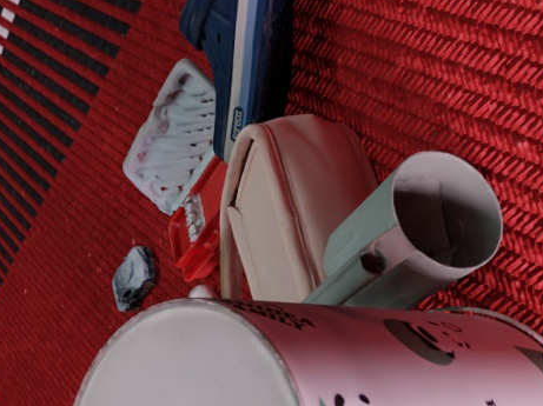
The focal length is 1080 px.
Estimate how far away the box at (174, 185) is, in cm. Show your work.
Edge pixels: (192, 62), (175, 267)
Actual size ≈ 19.7 cm
Size in pixels = √((192 - 175)² + (267 - 62)²) = 206 px
Distance = focal length × actual size / size in pixels = 1080 × 19.7 / 206 = 103.3 cm
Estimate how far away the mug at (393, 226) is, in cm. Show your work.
Edge pixels: (310, 303), (458, 156)
Actual size ≈ 13.9 cm
Size in pixels = √((458 - 310)² + (303 - 156)²) = 209 px
Distance = focal length × actual size / size in pixels = 1080 × 13.9 / 209 = 71.8 cm
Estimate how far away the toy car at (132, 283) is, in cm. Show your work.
Edge pixels: (153, 253), (116, 305)
Actual size ≈ 7.4 cm
Size in pixels = √((153 - 116)² + (305 - 253)²) = 64 px
Distance = focal length × actual size / size in pixels = 1080 × 7.4 / 64 = 124.9 cm
